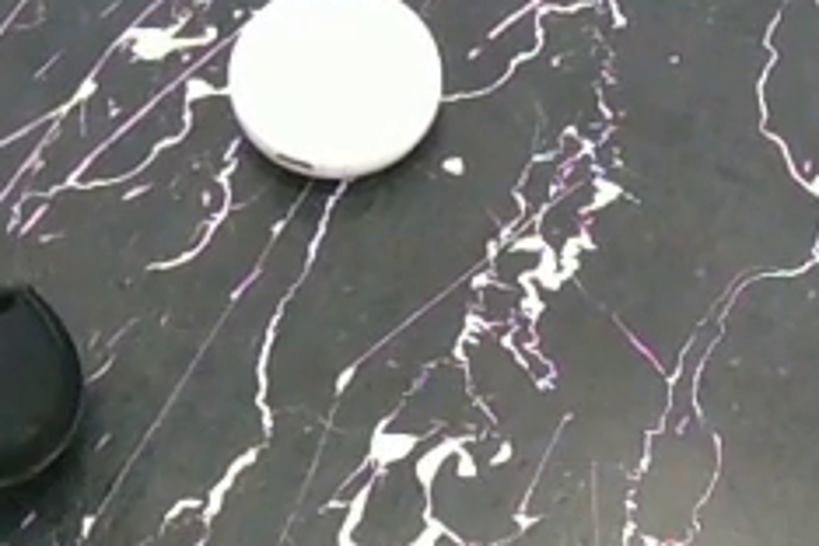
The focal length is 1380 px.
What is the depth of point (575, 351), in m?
0.31
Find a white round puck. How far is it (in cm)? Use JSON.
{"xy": [337, 64], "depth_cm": 31.7}
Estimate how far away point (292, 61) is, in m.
0.32
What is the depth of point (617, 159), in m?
0.34
